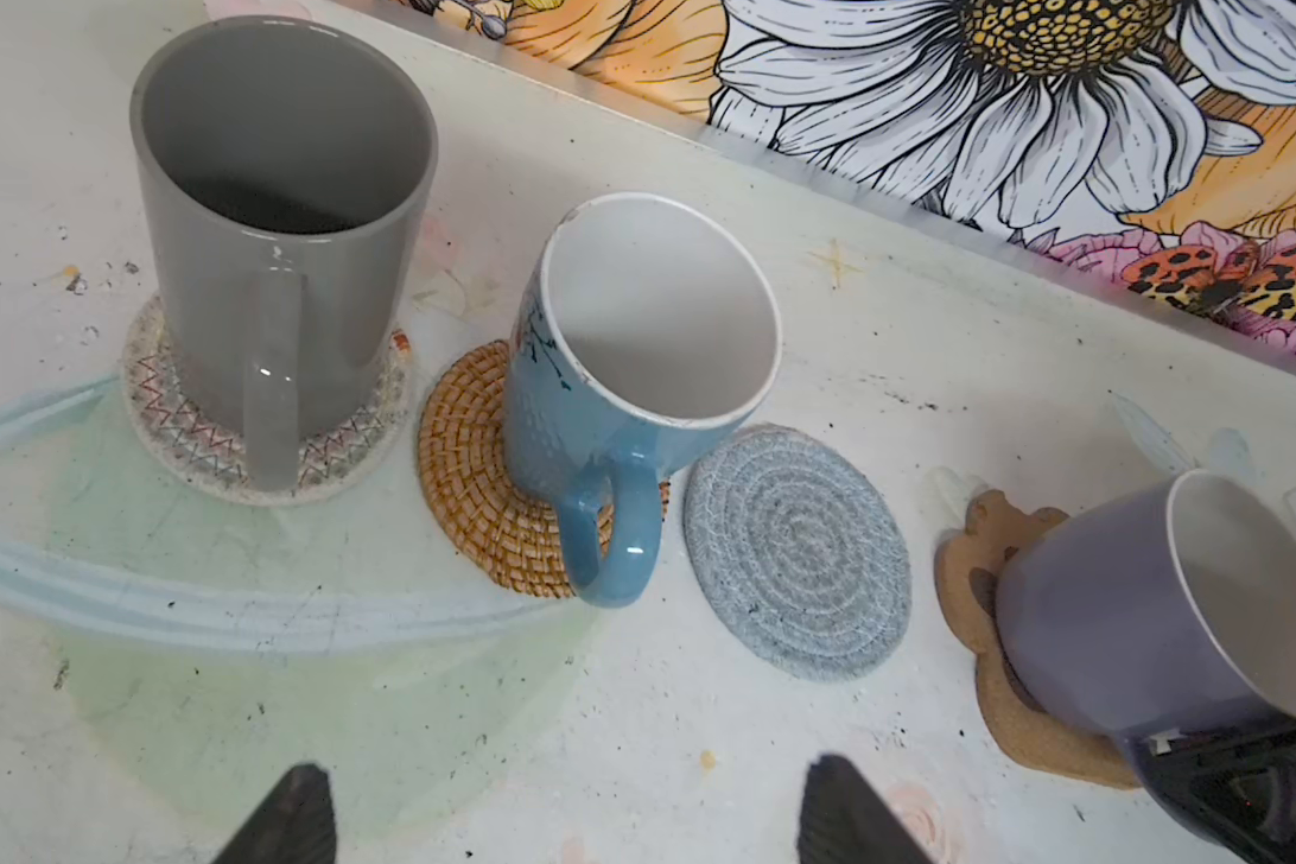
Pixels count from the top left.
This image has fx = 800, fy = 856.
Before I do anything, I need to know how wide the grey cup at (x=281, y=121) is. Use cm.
7.5cm or so.
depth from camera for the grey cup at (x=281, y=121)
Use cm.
Roughly 25.7cm from the viewpoint.
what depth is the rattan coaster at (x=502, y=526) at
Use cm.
The camera is 31.1cm from the rattan coaster at (x=502, y=526).
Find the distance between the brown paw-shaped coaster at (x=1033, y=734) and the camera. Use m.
I'd say 0.341m.
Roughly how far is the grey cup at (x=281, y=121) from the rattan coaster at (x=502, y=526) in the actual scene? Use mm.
Looks like 157mm.
